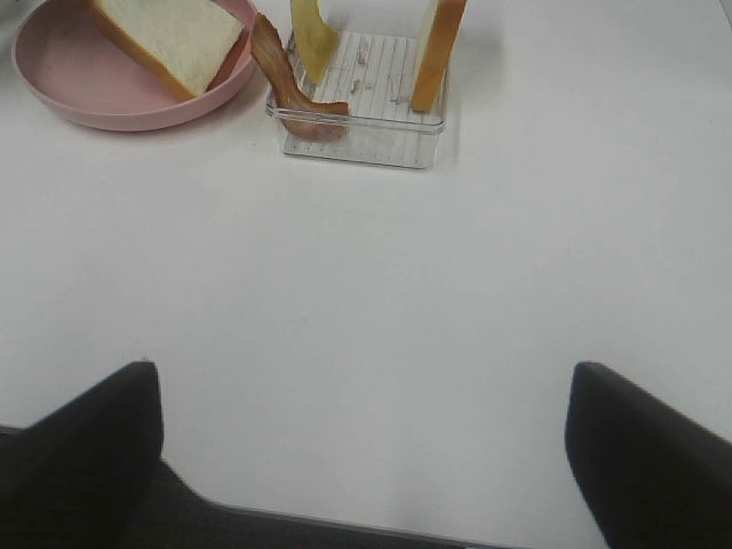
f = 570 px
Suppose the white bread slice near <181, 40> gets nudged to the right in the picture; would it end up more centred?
yes
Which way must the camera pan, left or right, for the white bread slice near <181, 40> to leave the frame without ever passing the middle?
right
